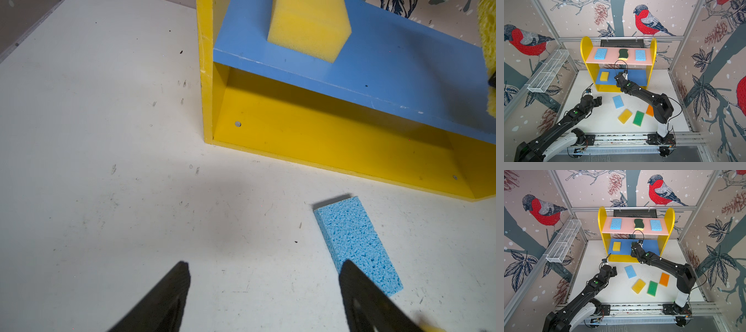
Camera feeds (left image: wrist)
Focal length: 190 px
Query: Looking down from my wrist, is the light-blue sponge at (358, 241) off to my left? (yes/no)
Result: no
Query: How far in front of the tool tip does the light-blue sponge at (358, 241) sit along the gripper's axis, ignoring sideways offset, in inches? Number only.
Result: 4.6
